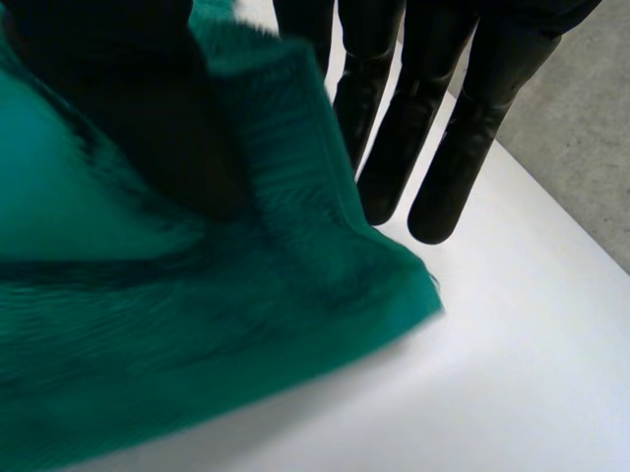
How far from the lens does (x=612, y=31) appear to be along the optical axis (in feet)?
1.472

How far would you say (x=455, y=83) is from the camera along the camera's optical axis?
0.592 m

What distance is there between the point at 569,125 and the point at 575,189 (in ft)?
0.268

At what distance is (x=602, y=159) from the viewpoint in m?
0.464

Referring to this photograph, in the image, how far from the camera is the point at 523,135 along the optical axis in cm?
52.9

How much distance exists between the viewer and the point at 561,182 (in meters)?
0.498

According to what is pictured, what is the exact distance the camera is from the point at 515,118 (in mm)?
535

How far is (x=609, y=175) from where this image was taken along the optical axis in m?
0.460

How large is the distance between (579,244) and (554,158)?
131mm

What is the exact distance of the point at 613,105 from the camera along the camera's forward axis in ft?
1.485

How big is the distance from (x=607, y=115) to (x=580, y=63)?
0.074m

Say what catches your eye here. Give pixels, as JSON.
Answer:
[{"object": "towel", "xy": [197, 334]}]

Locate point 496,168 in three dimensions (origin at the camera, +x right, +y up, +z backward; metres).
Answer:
(0.221, 0.077, -0.462)

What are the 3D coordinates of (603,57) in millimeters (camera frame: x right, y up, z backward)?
(347, 208, -456)

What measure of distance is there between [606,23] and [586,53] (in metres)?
0.034
